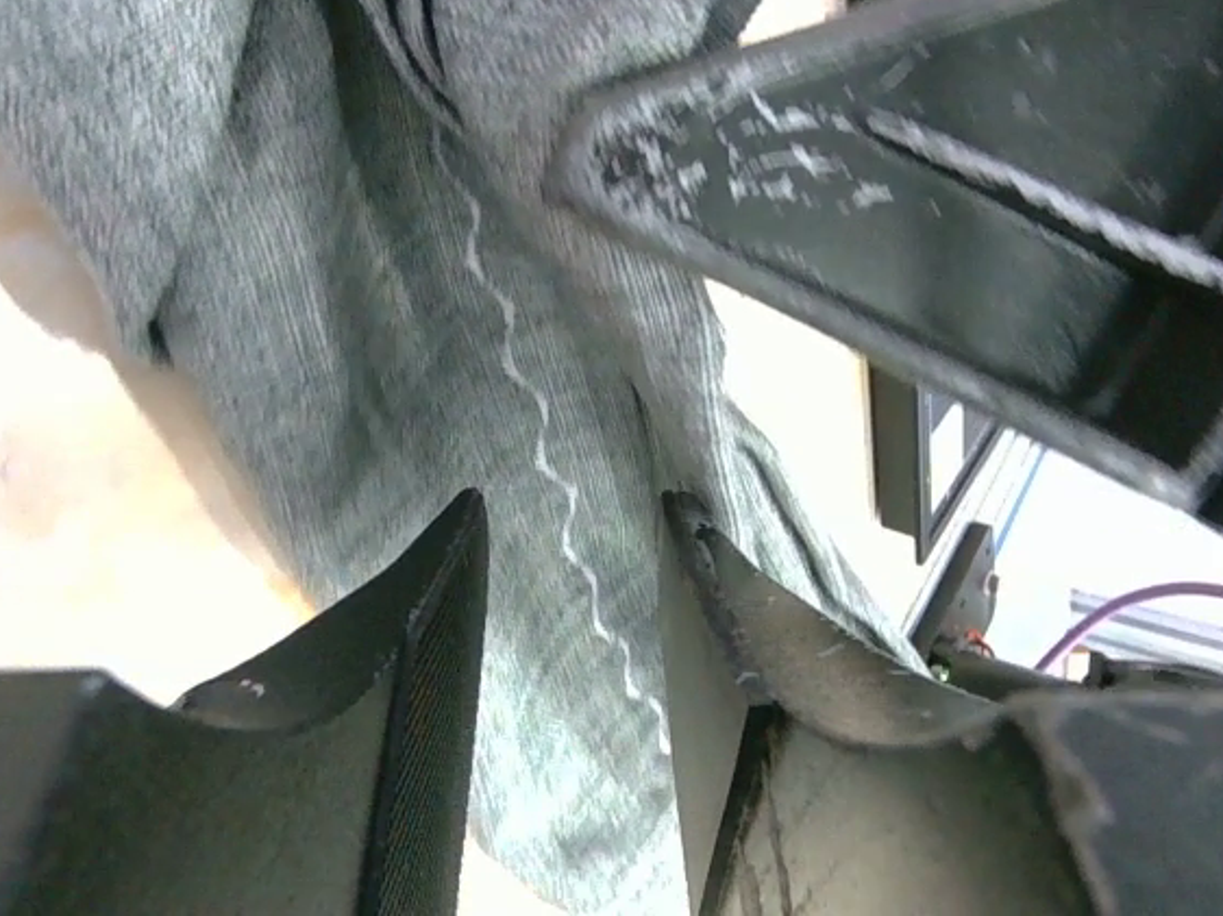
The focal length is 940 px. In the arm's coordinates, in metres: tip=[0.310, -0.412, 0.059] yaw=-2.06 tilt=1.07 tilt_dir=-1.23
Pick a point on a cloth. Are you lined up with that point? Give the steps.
Cloth: pixel (268, 57)
Spot straight below the gripper: (415, 477)
Gap right in the image ~ -0.032 m
Gap up in the image ~ 0.069 m
Image right, in the arm's axes = (cos(yaw), sin(yaw)) = (cos(-2.06), sin(-2.06)) = (-0.470, -0.883)
Image up, in the arm's axes = (-sin(yaw), cos(yaw)) = (0.883, -0.470)
Move = gap right * image right + gap up * image up = -0.032 * (-0.470, -0.883) + 0.069 * (0.883, -0.470) = (0.076, -0.004) m
Goal = tip + move = (0.310, -0.412) + (0.076, -0.004) = (0.386, -0.416) m
Length of the move = sqrt(0.076**2 + (-0.004)**2) = 0.076 m
Lined up (within 0.02 m)? 0.076 >= 0.02, so no
